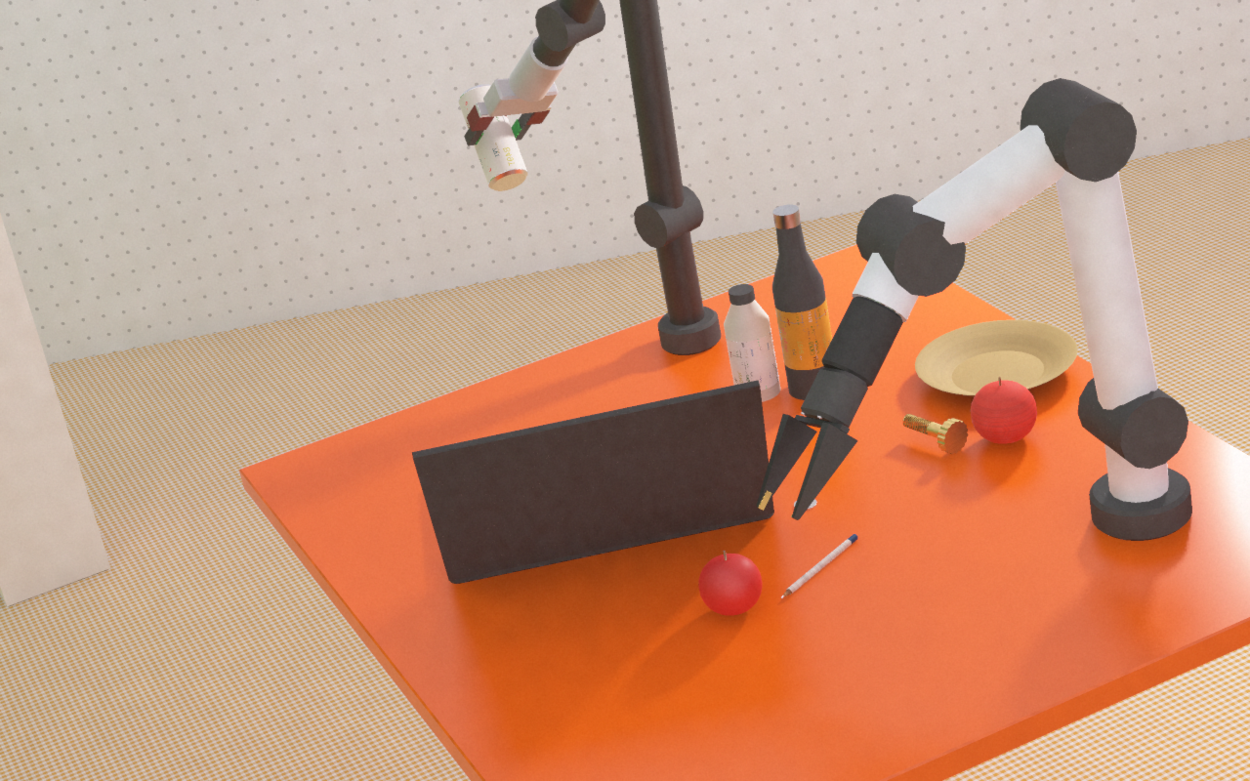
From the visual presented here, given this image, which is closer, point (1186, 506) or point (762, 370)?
point (1186, 506)

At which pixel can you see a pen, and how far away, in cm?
(820, 565), 261.7 cm

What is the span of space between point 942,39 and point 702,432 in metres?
2.89

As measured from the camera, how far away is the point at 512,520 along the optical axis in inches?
104.59

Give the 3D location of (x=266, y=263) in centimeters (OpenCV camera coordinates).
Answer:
(-77.2, -27.4, 543.8)

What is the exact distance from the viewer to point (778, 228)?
9.455ft

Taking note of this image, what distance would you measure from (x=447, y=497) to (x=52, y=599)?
7.067ft

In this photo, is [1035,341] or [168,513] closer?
[1035,341]

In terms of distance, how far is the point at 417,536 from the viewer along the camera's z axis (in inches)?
111.55

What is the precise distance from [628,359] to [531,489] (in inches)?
21.48

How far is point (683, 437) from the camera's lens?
259.9 cm

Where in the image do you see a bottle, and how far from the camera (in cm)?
(799, 305), 290.2 cm

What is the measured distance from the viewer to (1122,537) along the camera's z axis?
2.56 metres

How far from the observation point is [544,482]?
103.00 inches

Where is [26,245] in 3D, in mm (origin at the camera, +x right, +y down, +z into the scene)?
(-1274, -309, 5383)

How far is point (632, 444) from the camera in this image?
102.09 inches

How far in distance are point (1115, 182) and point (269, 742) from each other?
81.35 inches

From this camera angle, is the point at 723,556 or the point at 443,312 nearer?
the point at 723,556

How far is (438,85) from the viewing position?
5.29m
